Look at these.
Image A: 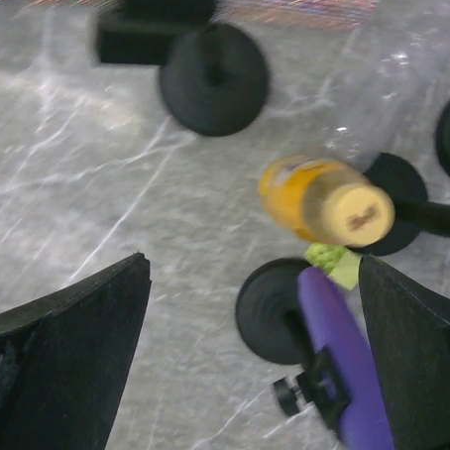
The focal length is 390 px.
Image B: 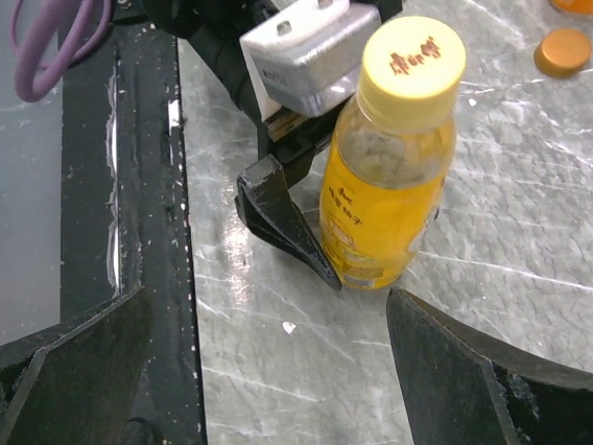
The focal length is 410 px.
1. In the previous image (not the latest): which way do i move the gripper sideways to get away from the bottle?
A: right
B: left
B
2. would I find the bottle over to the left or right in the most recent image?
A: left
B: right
B
